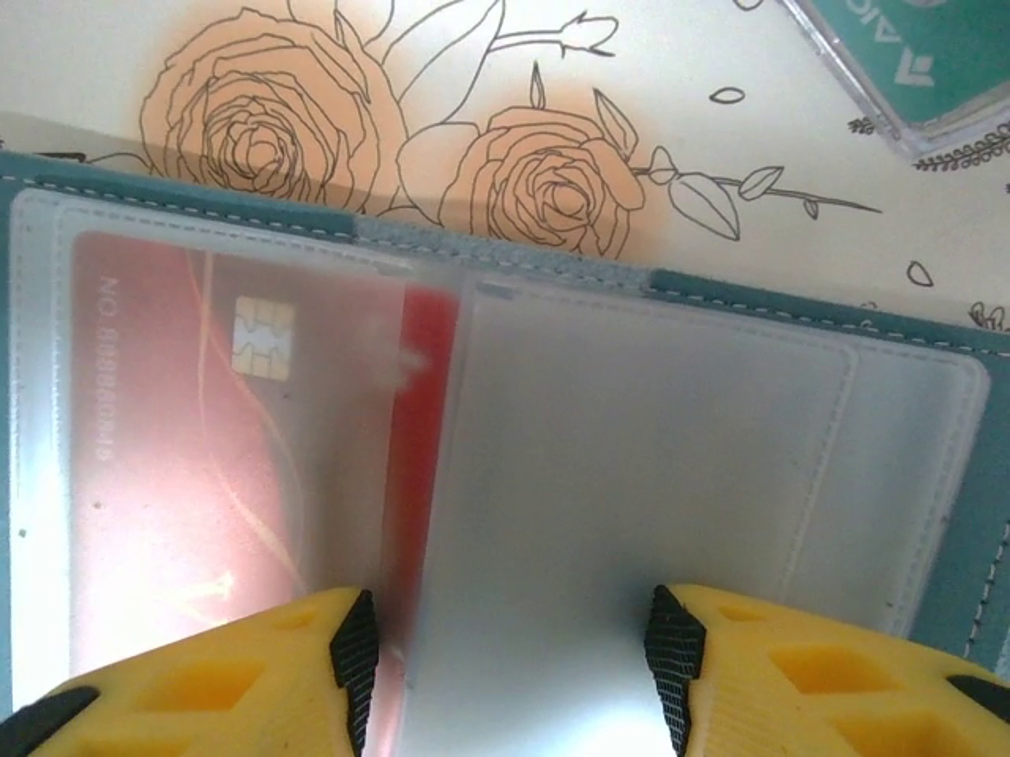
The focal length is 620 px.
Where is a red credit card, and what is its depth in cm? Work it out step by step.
Position in the image: (258, 401)
Endpoints: (72, 452), (437, 456)
Size in the image = √((437 - 72)² + (456 - 452)²) = 365 px
True size ≈ 5.3 cm
Distance = focal length · true size / size in the image = 620 · 5.3 / 365 = 9.0 cm
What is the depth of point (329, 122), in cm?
8.8
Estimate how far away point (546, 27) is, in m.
0.083
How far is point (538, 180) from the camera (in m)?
0.087
